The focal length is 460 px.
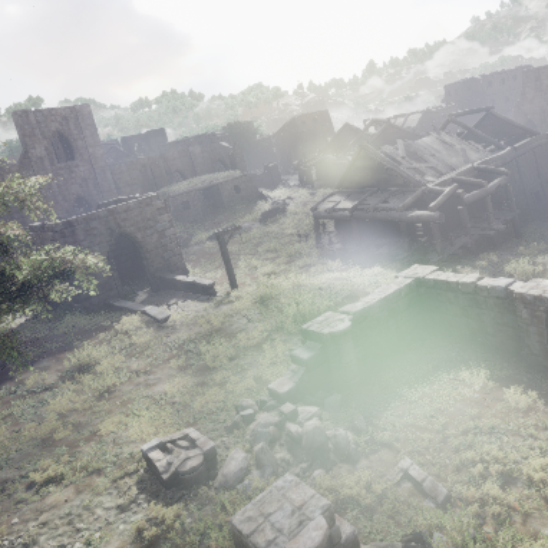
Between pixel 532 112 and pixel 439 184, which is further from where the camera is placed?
pixel 532 112

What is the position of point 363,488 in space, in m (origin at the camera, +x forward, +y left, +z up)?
(10.90, -2.09, -4.70)

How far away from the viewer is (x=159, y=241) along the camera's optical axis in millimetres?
27492

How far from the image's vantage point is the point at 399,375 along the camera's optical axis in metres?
14.9

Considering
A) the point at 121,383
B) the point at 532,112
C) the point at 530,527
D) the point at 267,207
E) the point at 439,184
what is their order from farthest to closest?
the point at 532,112 > the point at 267,207 > the point at 439,184 > the point at 121,383 > the point at 530,527

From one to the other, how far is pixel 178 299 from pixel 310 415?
13.9m

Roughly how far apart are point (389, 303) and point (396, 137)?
31567 millimetres

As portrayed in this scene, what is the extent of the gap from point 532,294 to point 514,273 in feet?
28.1

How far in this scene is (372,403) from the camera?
1378 centimetres

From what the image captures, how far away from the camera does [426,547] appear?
879 cm

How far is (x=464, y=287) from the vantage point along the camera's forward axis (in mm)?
15321

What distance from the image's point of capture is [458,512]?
32.0ft

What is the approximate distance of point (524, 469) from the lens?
1001 centimetres

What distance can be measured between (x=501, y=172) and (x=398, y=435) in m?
20.0

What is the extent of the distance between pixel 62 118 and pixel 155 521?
40.5 meters

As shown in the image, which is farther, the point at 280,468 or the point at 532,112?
the point at 532,112

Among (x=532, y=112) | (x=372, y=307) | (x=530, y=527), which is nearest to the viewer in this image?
(x=530, y=527)

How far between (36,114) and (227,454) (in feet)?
130

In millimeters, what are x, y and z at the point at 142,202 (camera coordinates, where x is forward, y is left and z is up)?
(26642, 7106, 4134)

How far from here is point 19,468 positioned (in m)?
14.5

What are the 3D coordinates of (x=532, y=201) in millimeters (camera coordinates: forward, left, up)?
(30572, -18831, 5203)

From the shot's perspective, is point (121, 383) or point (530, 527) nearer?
point (530, 527)

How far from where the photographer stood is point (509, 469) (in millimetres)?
10336
